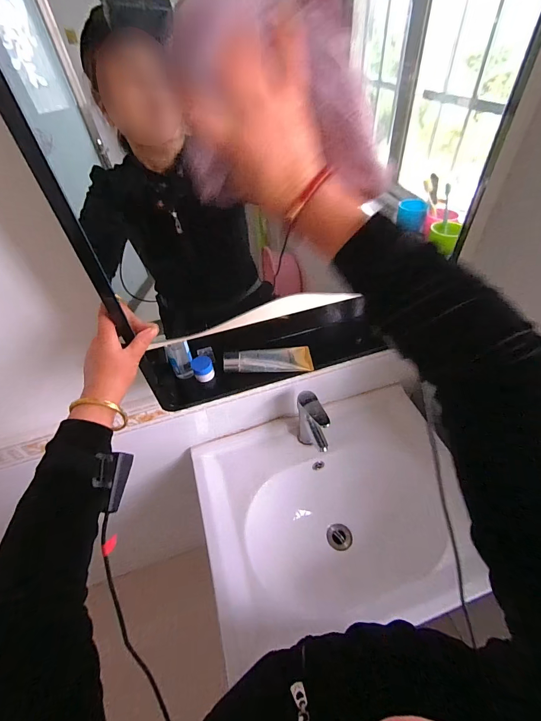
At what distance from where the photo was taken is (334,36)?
10.61 inches

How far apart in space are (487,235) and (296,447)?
639 millimetres

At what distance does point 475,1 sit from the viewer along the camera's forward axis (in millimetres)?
808

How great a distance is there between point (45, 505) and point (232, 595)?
0.464m

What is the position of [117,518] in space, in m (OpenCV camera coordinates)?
(-0.358, 0.370, 0.768)

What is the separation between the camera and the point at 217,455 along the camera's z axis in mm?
840

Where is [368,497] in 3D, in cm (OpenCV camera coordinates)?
(25.4, 35.3, 84.9)

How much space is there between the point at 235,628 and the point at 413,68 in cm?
137.0

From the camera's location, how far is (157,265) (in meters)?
0.881

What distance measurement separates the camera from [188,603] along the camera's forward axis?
2.607 feet

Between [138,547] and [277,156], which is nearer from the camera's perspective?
[277,156]

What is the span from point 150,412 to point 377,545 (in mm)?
645

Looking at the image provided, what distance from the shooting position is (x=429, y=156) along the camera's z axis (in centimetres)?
104.5

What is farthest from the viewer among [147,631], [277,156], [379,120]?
[379,120]

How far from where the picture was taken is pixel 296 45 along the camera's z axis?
25.0 cm

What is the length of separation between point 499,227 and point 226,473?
0.786m

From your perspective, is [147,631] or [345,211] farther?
[147,631]

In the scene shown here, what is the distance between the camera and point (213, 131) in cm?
25.8

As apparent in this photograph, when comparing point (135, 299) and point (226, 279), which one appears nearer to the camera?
point (226, 279)

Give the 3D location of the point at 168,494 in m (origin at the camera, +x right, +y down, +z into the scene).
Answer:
(-0.263, 0.348, 0.850)

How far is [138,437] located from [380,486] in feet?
2.035

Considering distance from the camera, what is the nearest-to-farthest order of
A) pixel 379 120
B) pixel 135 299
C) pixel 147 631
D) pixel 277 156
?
pixel 277 156
pixel 147 631
pixel 135 299
pixel 379 120

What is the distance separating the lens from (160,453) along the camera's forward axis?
84.6cm
